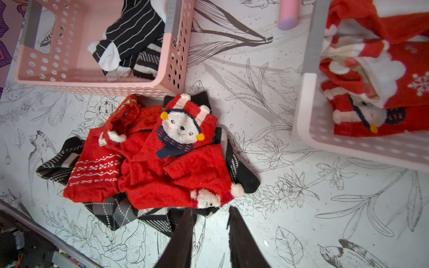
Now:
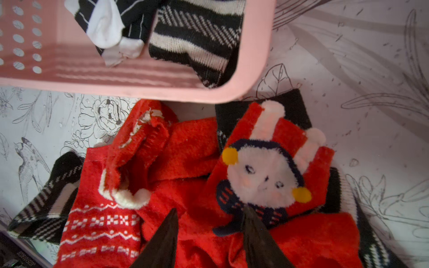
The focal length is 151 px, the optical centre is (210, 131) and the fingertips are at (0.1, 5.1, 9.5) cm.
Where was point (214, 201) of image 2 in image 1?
[156, 137]
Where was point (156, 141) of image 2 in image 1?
[132, 115]
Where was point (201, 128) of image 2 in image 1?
[155, 108]
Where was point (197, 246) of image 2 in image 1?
[149, 167]
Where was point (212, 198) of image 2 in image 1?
[155, 135]
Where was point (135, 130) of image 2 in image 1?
[121, 107]
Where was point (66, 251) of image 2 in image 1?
[72, 181]
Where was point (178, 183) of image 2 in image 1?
[141, 133]
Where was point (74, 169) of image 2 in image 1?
[77, 147]
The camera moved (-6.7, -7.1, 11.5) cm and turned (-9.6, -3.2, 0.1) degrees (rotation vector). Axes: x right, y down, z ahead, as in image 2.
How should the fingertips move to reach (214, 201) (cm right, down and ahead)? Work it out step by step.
In image 1: (156, 137)
Lens distortion: small
Without the rotation = (156, 137) rotated by (9.6, 3.2, -0.1) degrees = (165, 112)
Disparity in y = 112 - 201 = -89 px
Pixels from centre = 112 - 131 = -19 px
Depth = (focal length * move down - pixels from centre * move ahead) / disparity = (151 * (-7.1) - (-19) * 11.5) / (-89) = (-1072.1 - (-218.5)) / (-89) = -853.6 / (-89) = 9.6 cm
Right of the camera ≈ 0.2 cm
Down from the camera ≈ 4.2 cm
From the fingertips = (right, down, depth) - fingertips = (0.2, 4.2, 9.6) - (0.1, 5.1, 9.5) = (0.1, -0.9, 0.1) cm
Between the fingers? yes
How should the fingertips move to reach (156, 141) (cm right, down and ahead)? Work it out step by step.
In image 1: (132, 115)
Lens distortion: small
Without the rotation = (132, 115) rotated by (9.6, 3.2, -0.1) degrees = (140, 90)
Disparity in y = 90 - 141 = -51 px
Pixels from centre = 90 - 131 = -41 px
Depth = (focal length * move down - pixels from centre * move ahead) / disparity = (151 * (-7.1) - (-41) * 11.5) / (-51) = (-1072.1 - (-471.5)) / (-51) = -600.6 / (-51) = 11.8 cm
Right of the camera = (x - centre x) * depth / focal length = (156 - 210) * 11.8 / 151 = -4.2 cm
Down from the camera = (y - centre y) * depth / focal length = (141 - 131) * 11.8 / 151 = 0.8 cm
From the fingertips = (right, down, depth) - fingertips = (-4.2, 0.8, 11.8) - (0.1, 5.1, 9.5) = (-4.3, -4.3, 2.3) cm
Between the fingers? no
